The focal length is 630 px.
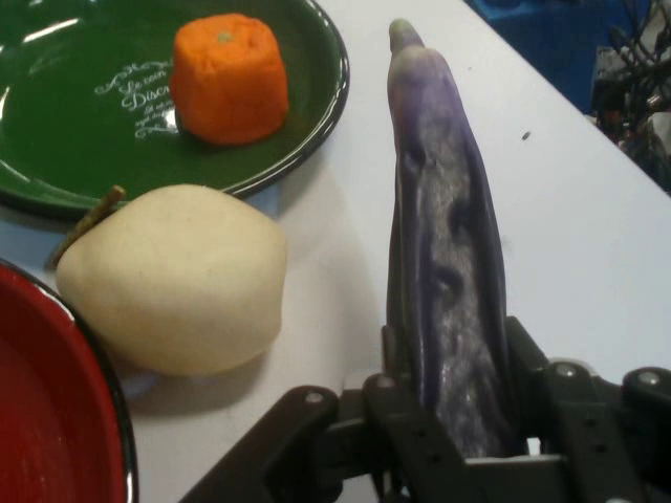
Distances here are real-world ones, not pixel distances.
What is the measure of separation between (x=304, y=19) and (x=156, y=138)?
11.7 centimetres

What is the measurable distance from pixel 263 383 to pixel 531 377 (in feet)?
0.480

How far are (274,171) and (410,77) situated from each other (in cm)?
11.7

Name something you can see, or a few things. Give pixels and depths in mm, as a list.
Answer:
- eggplant [446, 263]: 175 mm
- green plate [314, 116]: 341 mm
- fruit [173, 277]: 228 mm

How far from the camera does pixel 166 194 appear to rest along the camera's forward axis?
25.4 centimetres

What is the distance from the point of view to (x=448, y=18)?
1.462ft

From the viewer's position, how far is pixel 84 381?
0.755 feet

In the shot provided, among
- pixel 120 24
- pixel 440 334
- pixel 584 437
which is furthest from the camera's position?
pixel 120 24

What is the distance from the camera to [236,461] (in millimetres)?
114

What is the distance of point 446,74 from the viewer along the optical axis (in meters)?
0.200

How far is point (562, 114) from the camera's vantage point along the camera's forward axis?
393 millimetres

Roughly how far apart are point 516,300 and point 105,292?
0.187m

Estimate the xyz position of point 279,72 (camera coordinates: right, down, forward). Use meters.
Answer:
(-0.030, -0.094, 0.335)

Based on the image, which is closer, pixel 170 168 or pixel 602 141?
pixel 170 168

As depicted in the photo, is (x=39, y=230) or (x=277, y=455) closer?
(x=277, y=455)

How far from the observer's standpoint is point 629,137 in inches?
27.73

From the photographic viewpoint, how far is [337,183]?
0.343m

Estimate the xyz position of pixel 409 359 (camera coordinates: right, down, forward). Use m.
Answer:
(0.019, 0.029, 0.166)
